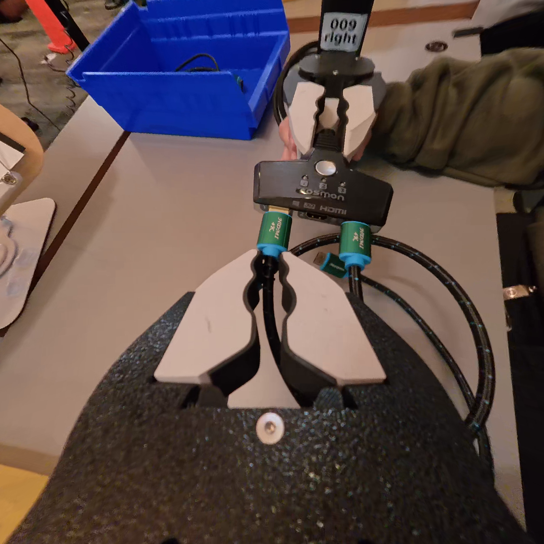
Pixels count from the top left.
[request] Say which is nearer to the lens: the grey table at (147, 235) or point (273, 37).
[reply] From the camera's viewpoint, the closer of the grey table at (147, 235) and point (273, 37) is the grey table at (147, 235).
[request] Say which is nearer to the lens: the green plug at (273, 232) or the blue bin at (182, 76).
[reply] From the camera's viewpoint, the closer of the green plug at (273, 232) and the blue bin at (182, 76) is the green plug.
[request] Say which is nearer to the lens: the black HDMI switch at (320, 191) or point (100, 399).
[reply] From the camera's viewpoint, the closer of the black HDMI switch at (320, 191) and point (100, 399) is point (100, 399).
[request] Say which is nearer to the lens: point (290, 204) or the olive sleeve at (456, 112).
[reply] From the camera's viewpoint, the closer of point (290, 204) and the olive sleeve at (456, 112) is point (290, 204).
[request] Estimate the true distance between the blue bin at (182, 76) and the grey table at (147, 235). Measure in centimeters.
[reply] As the crow flies, the blue bin at (182, 76) to the grey table at (147, 235) is 21.5 cm.
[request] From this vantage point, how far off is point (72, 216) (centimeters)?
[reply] Point (72, 216) appears at a camera distance of 37.7 cm.
